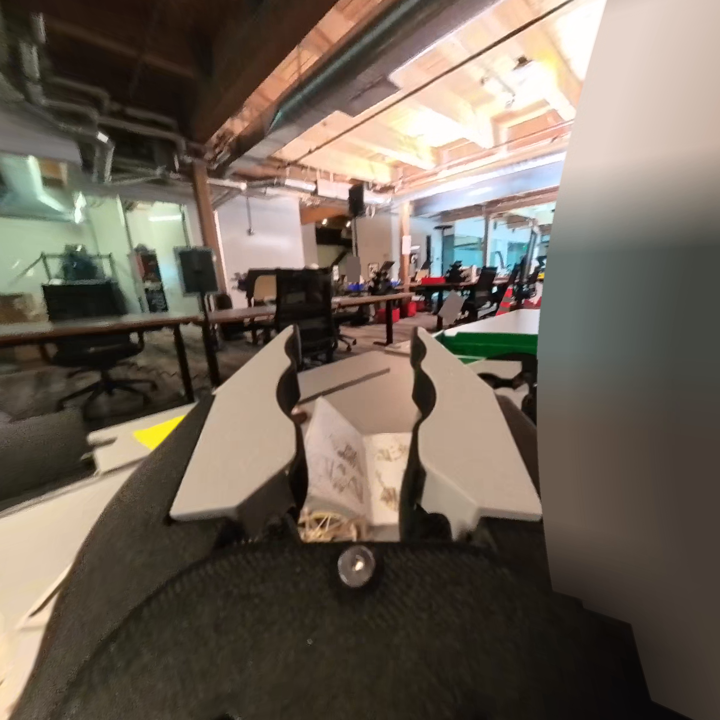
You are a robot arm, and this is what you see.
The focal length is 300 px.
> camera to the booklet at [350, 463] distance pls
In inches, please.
About 13.4 in from the camera.
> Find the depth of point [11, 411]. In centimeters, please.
Somewhere near 246.6 cm.
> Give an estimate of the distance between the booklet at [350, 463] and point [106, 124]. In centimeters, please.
~522.0 cm
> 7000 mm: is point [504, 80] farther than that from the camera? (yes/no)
no
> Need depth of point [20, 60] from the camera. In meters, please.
It's about 2.642 m away.
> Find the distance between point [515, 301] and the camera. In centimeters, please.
Estimated at 444.6 cm.
